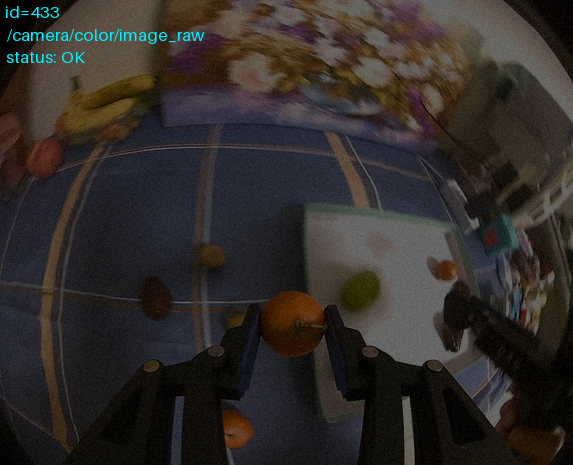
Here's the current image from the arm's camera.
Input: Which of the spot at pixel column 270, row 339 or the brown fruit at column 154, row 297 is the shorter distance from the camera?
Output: The spot at pixel column 270, row 339
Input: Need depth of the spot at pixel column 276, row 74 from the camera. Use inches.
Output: 10.2 inches
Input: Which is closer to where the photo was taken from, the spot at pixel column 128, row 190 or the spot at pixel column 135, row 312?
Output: The spot at pixel column 135, row 312
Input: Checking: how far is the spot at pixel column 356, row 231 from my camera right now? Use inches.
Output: 10.8 inches
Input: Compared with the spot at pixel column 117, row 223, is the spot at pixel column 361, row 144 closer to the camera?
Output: Nope
